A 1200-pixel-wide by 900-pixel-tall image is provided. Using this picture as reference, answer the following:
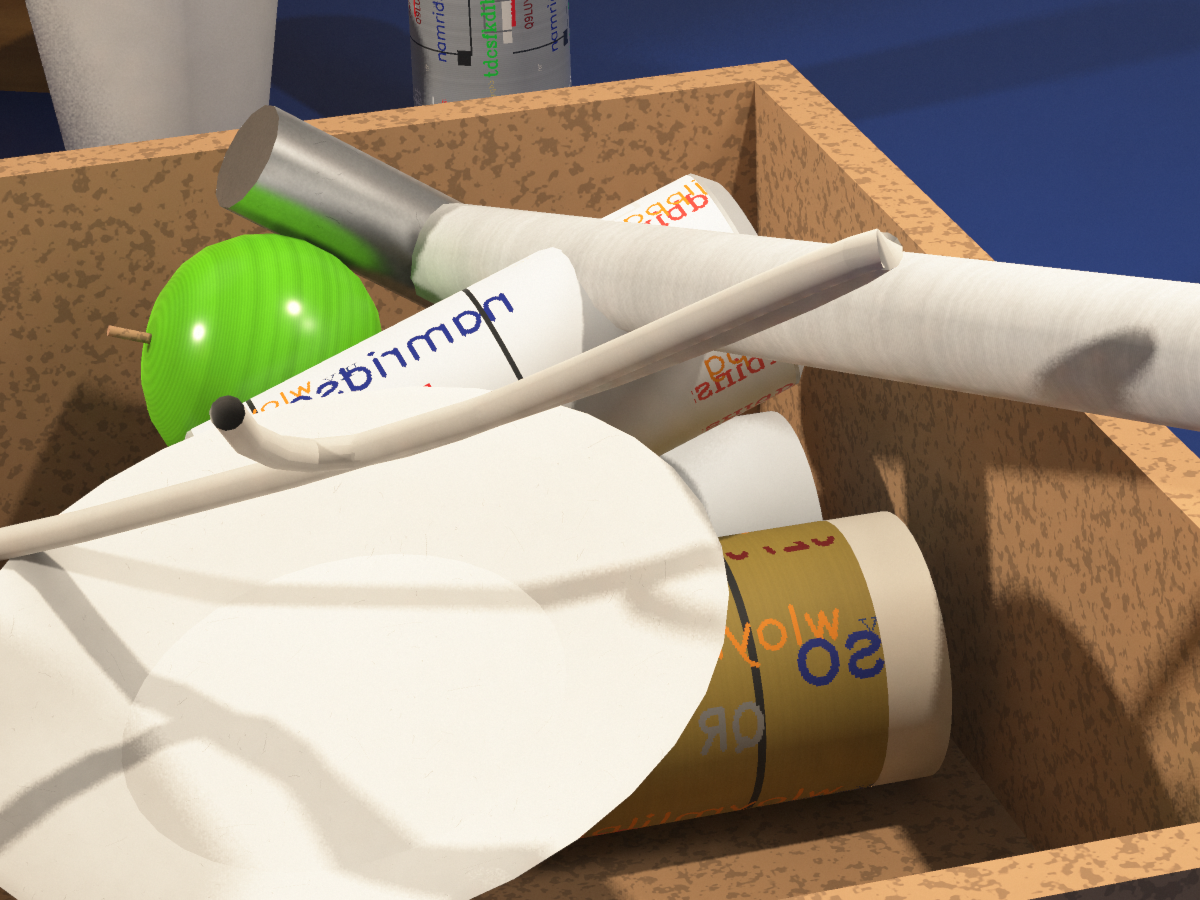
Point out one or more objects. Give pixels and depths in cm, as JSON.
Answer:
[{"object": "plate", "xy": [354, 666], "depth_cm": 73.9}]

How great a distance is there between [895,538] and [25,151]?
52.4cm

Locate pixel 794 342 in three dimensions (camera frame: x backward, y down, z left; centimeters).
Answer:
(-71.3, -2.1, -3.8)

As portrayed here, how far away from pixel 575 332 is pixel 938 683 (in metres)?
0.115

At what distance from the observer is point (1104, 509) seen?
2.433 feet

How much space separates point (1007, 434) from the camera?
791mm

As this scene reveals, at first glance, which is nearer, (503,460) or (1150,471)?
(1150,471)

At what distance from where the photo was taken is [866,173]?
0.873m

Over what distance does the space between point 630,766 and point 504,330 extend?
0.453ft

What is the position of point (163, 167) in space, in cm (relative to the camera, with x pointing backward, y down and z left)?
(-90.1, -7.0, 10.9)

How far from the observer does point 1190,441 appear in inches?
39.76

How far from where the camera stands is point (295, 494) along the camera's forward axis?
2.539 feet

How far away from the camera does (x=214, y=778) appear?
2.366ft

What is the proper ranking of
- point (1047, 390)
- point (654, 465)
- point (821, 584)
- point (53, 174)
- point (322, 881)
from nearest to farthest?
point (1047, 390), point (322, 881), point (654, 465), point (821, 584), point (53, 174)

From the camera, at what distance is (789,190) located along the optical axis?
0.920 meters

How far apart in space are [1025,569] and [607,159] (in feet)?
0.642

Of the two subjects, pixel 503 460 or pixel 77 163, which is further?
pixel 77 163

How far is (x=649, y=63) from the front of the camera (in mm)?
1314
